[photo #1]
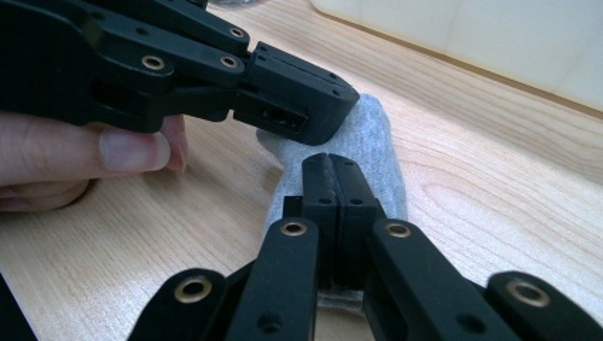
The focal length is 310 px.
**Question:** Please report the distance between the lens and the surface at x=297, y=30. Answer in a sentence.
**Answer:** The photo places the surface at x=297, y=30 at a depth of 209 mm.

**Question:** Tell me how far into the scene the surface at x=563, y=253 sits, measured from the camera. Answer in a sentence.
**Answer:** From the look of it, the surface at x=563, y=253 is 112 mm from the camera.

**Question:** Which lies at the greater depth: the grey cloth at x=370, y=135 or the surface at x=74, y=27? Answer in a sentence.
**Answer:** Between the grey cloth at x=370, y=135 and the surface at x=74, y=27, the more distant from the lens is the grey cloth at x=370, y=135.

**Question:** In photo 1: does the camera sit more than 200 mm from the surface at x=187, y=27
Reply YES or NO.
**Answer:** NO.

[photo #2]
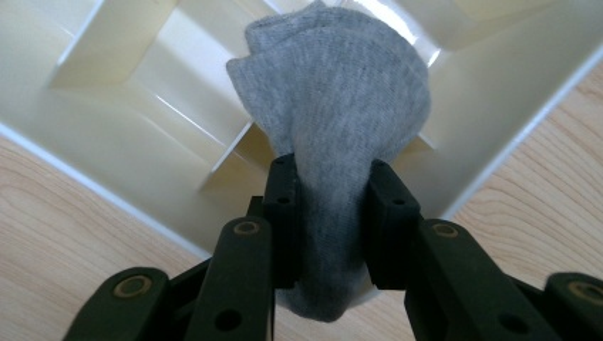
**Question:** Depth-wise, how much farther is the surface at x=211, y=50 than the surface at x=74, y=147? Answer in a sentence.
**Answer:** Seen from the camera, the surface at x=211, y=50 lies further off than the surface at x=74, y=147 by about 59 mm.

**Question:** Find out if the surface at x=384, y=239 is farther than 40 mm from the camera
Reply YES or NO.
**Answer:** YES.

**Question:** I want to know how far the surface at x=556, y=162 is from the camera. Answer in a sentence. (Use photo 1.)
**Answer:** Relative to the camera, the surface at x=556, y=162 sits at a depth of 134 mm.

